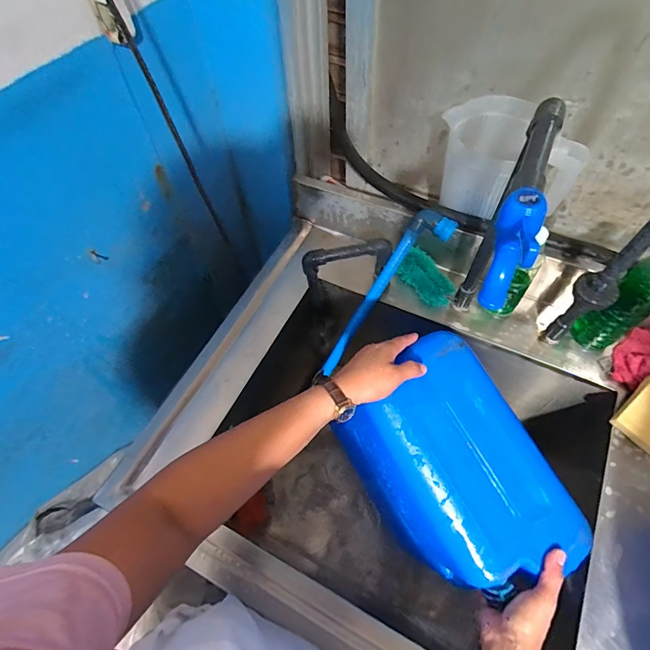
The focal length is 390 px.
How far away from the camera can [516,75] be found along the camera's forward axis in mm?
568

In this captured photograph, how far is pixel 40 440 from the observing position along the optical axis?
2.299 ft

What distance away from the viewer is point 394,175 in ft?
2.620

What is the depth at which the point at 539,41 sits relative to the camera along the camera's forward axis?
20.78 inches

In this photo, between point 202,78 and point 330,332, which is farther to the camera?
point 330,332

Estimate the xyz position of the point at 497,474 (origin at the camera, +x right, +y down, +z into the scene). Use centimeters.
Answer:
(20.8, 18.0, 47.7)

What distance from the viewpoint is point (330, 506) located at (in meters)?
0.866

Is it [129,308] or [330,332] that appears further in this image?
[330,332]

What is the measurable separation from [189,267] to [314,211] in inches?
10.88

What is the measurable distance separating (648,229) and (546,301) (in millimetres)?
282

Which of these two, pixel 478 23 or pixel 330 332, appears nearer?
pixel 478 23

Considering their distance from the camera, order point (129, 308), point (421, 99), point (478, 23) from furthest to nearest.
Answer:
point (129, 308), point (421, 99), point (478, 23)

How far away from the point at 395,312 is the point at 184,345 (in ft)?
1.509

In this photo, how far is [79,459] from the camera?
2.592 feet

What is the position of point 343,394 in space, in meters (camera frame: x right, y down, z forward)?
(0.020, 0.075, 0.426)

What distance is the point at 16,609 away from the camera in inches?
27.47

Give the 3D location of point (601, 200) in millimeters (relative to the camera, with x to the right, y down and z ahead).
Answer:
(454, -204, 645)

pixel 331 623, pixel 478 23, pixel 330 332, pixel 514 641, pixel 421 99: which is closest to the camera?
pixel 514 641

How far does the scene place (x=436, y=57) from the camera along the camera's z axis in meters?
0.597

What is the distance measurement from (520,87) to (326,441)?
2.507 ft

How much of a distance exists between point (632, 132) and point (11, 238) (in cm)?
85.1

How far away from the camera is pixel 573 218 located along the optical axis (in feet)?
2.232

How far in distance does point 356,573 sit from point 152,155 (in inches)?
34.16
